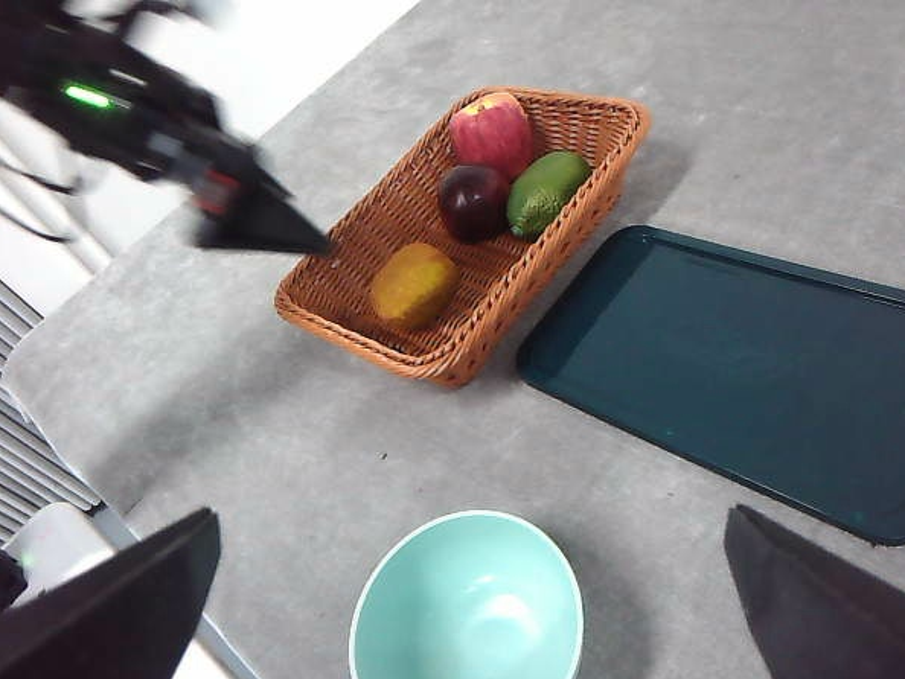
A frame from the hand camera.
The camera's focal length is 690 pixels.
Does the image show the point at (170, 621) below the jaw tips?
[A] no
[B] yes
[B]
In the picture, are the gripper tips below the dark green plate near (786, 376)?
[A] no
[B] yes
[B]
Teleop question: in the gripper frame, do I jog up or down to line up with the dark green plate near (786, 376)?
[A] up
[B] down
[B]
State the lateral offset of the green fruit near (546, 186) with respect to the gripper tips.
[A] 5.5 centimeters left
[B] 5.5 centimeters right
[B]
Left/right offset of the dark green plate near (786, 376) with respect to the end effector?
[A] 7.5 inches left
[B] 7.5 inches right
[B]
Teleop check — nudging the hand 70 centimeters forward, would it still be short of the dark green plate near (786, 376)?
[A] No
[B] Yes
[A]
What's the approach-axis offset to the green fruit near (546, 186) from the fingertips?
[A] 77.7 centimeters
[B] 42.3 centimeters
[B]
